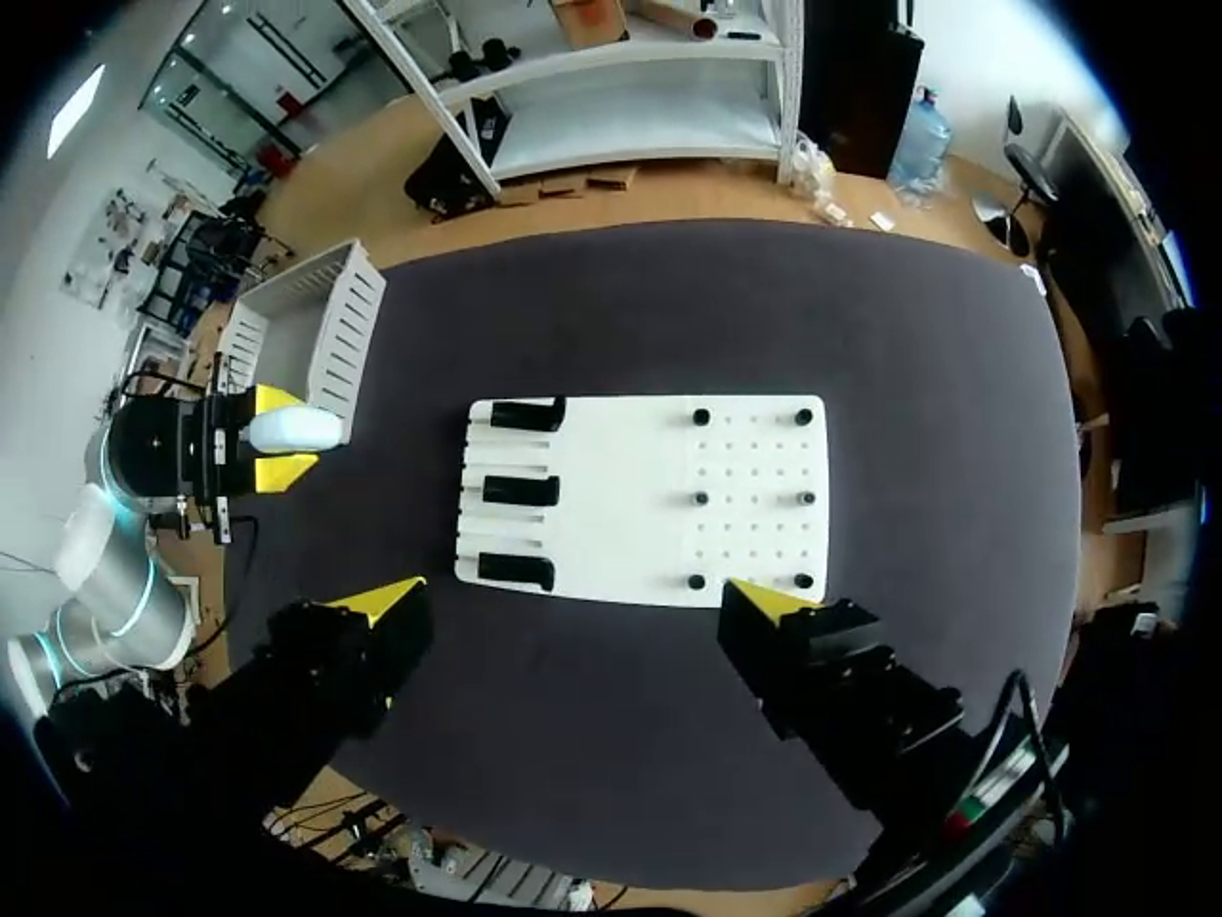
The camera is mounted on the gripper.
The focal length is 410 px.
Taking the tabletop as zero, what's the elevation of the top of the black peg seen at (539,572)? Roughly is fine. 3 cm
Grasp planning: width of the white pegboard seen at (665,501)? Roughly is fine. 16 cm
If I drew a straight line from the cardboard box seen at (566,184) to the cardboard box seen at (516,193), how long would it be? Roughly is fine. 21 cm
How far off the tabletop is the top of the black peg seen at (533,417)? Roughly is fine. 4 cm
